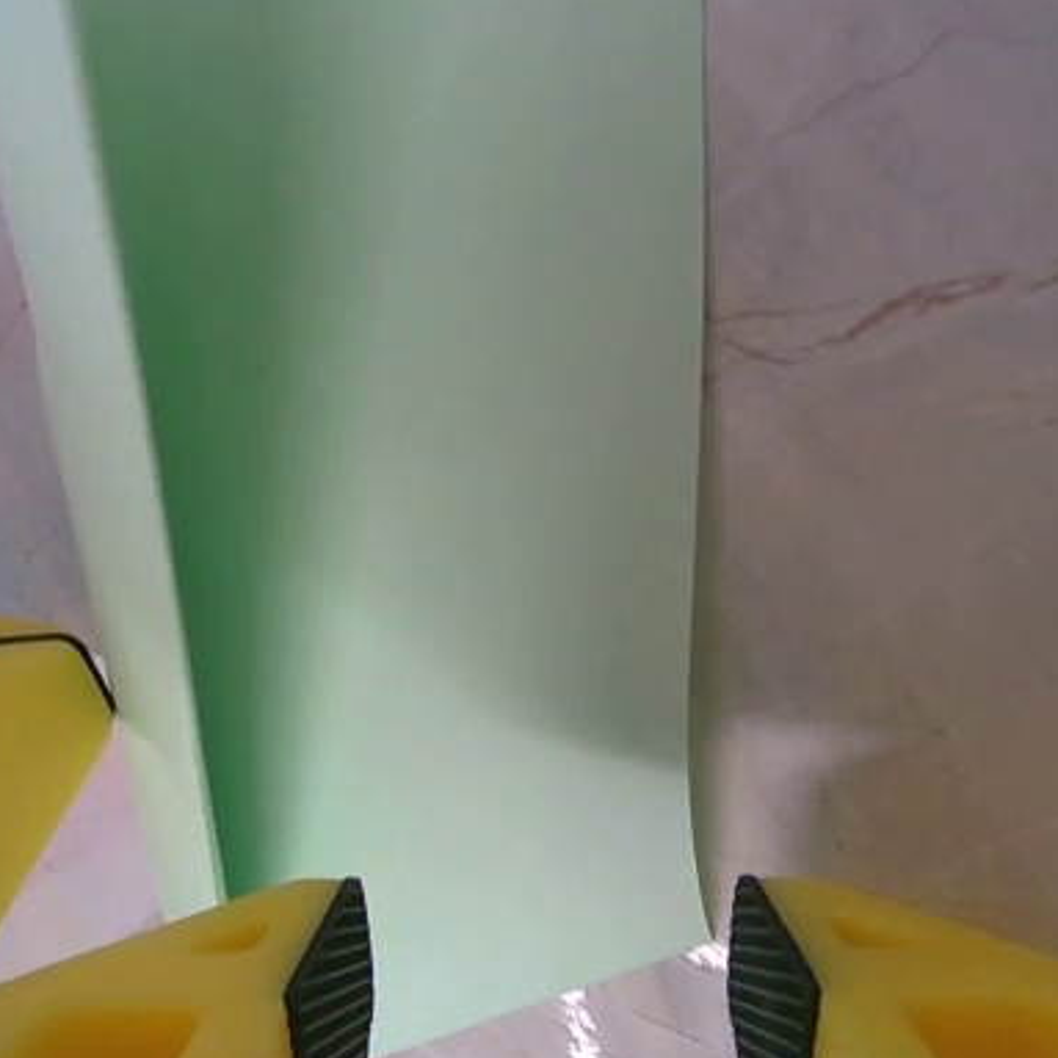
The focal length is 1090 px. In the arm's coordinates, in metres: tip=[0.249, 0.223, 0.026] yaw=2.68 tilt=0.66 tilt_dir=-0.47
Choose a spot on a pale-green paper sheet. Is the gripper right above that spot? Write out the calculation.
Pale-green paper sheet: at (357, 227)
Where the gripper would land: (659, 821)
Error right in the picture ≈ -0.033 m
Error up in the picture ≈ 0.054 m
Picture right, in the arm's axes = (cos(yaw), sin(yaw)) = (cos(2.68), sin(2.68)) = (-0.895, 0.445)
Picture up, in the arm's axes = (-sin(yaw), cos(yaw)) = (-0.445, -0.895)
Move = error right × picture right + error up × picture up = -0.033 × (-0.895, 0.445) + 0.054 × (-0.445, -0.895) = (0.006, -0.063) m
Goal = tip + move = (0.249, 0.223) + (0.006, -0.063) = (0.255, 0.160) m
Length of the move = √(0.006² + (-0.063)²) = 0.063 m
Lined up (within 0.02 m)? 0.063 ≥ 0.02, so no
